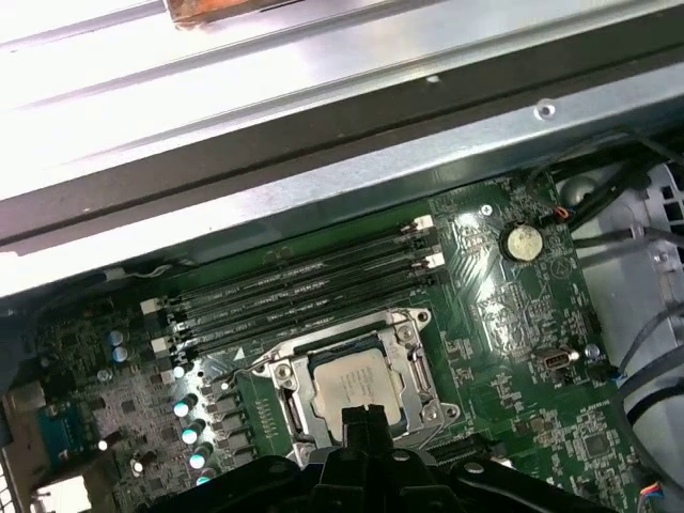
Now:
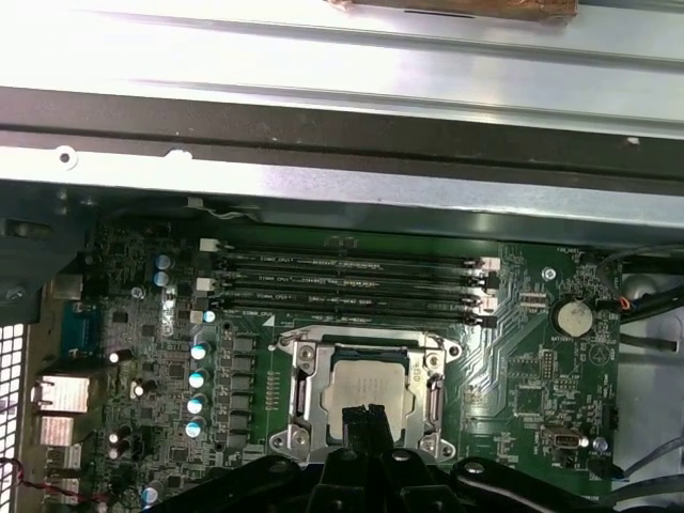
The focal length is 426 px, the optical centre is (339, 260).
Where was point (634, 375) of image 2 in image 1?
[602, 274]
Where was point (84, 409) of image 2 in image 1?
[89, 506]
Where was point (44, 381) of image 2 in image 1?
[39, 494]
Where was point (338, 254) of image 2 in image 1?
[279, 268]
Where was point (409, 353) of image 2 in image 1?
[380, 334]
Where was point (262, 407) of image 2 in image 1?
[263, 437]
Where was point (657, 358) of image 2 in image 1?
[619, 250]
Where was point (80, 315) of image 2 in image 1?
[57, 417]
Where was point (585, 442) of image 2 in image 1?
[575, 356]
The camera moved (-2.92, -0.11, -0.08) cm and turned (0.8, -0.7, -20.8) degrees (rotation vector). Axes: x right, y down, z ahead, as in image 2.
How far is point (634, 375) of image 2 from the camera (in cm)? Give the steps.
Same point in image 1: (602, 274)
Lens distortion: small
Corrected for the turn = (602, 274) rotated by (-0.8, 0.7, 20.8) degrees = (586, 374)
Parallax in x = 586 - 634 = -48 px
Pixels from centre = 586 - 339 = 247 px
Depth = (focal length * move right - pixels from centre * move ahead) / parallax = (426 * (-2.92) - 247 * (-0.08)) / (-48) = (-1243.92 - (-19.76)) / (-48) = -1224.16 / (-48) = 25.5 cm
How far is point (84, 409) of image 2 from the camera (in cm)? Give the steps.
Same point in image 1: (89, 506)
Lens distortion: small
Corrected for the turn = (89, 506) rotated by (-0.8, 0.7, 20.8) degrees = (22, 408)
Parallax in x = 22 - 84 = -62 px
Pixels from centre = 22 - 339 = -317 px
Depth = (focal length * move right - pixels from centre * move ahead) / parallax = (426 * (-2.92) - (-317) * (-0.08)) / (-62) = (-1243.92 - 25.36) / (-62) = -1269.28 / (-62) = 20.5 cm
